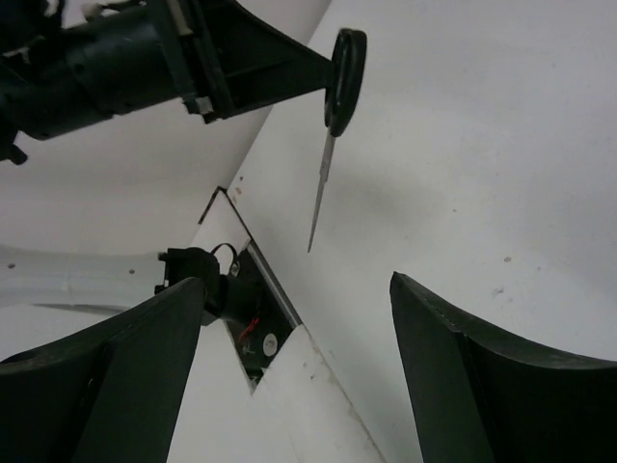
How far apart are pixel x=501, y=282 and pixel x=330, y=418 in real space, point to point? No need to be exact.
22 cm.
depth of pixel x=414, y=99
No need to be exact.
44 cm.
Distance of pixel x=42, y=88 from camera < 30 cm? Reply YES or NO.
YES.
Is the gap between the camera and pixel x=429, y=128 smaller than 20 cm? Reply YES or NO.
NO.
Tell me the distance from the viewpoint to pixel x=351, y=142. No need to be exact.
50 cm.
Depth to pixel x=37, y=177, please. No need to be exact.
63 cm.
